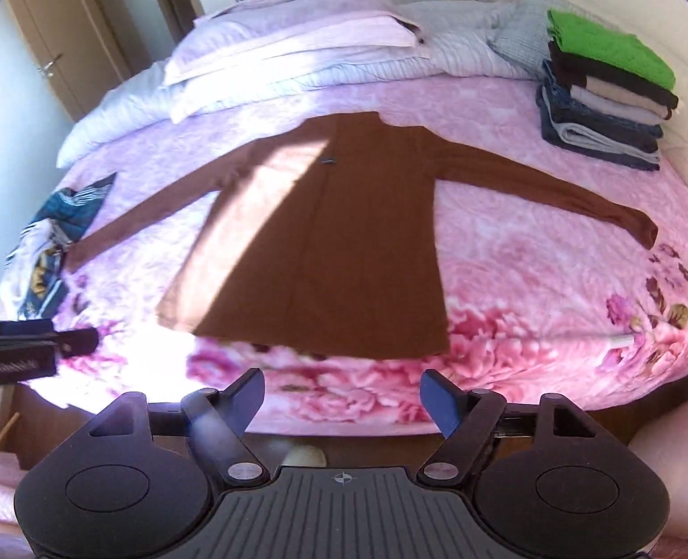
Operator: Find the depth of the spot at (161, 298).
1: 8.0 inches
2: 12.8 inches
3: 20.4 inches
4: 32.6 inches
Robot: 3: 20.4 inches
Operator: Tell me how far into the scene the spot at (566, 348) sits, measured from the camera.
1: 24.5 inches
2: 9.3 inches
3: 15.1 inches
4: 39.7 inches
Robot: 3: 15.1 inches
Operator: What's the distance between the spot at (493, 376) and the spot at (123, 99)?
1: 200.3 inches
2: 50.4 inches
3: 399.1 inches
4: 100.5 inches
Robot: 2: 50.4 inches
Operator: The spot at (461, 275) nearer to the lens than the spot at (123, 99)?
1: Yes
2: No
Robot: 1: Yes
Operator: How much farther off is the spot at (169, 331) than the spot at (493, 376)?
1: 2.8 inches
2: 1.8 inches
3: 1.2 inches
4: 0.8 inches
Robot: 1: 2.8 inches
